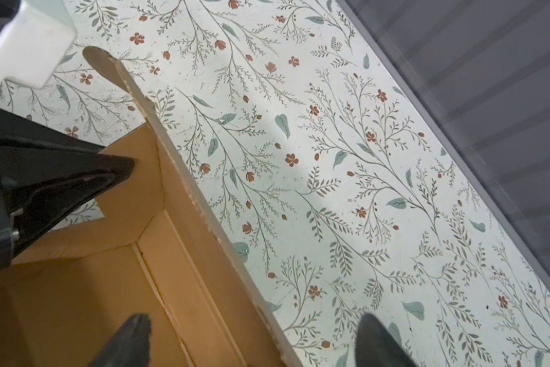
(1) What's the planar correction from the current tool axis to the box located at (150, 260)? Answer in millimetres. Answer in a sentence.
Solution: Shift 98 millimeters left and 143 millimeters down.
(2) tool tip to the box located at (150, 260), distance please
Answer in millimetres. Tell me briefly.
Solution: About 243 millimeters straight-line.
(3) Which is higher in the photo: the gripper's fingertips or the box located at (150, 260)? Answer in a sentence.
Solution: In the photo, the box located at (150, 260) appears higher than the gripper's fingertips.
